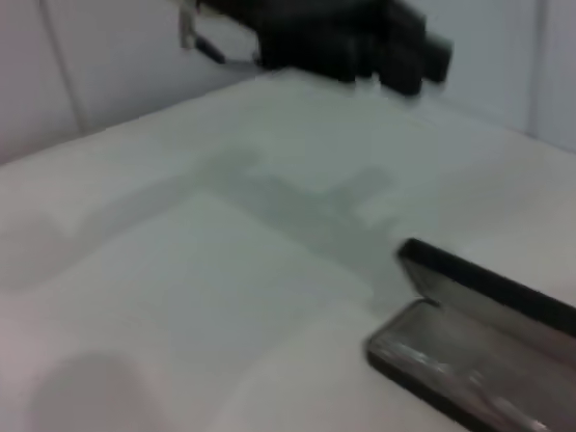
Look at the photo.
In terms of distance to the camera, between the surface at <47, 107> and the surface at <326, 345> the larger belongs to the surface at <47, 107>.
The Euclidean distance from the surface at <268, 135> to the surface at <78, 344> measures 34.3 cm.
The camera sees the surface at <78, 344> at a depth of 49.0 cm.
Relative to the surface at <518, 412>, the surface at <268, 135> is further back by 35.1 cm.
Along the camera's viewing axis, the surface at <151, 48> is 79.7 cm out.
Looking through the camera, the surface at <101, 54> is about 76.2 cm away.
